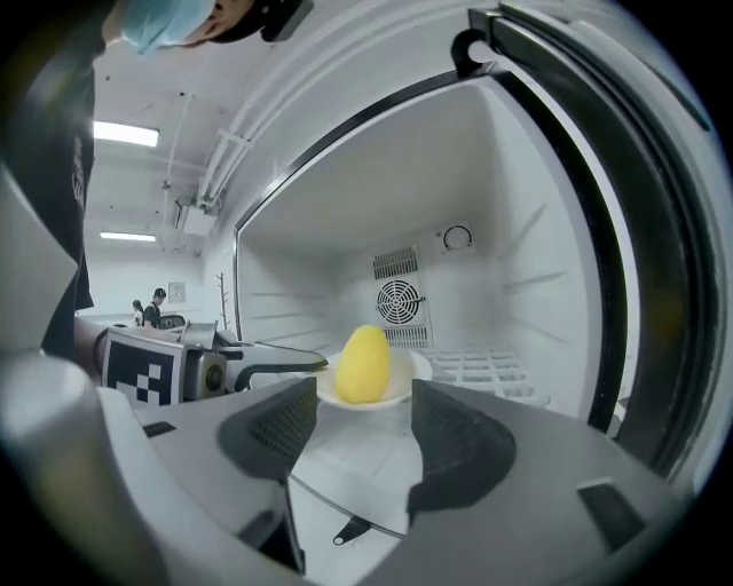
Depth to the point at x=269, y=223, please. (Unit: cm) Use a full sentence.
In camera coordinates, the point at x=269, y=223 has a depth of 24 cm.
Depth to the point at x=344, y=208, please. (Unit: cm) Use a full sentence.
In camera coordinates, the point at x=344, y=208 has a depth of 23 cm.
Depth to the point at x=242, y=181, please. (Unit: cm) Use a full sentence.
In camera coordinates, the point at x=242, y=181 has a depth of 191 cm.
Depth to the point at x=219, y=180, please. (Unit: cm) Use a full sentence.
In camera coordinates, the point at x=219, y=180 has a depth of 155 cm.
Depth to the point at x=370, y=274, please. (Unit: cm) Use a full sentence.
In camera coordinates, the point at x=370, y=274 has a depth of 35 cm.
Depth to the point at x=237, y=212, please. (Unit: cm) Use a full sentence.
In camera coordinates, the point at x=237, y=212 has a depth of 196 cm.
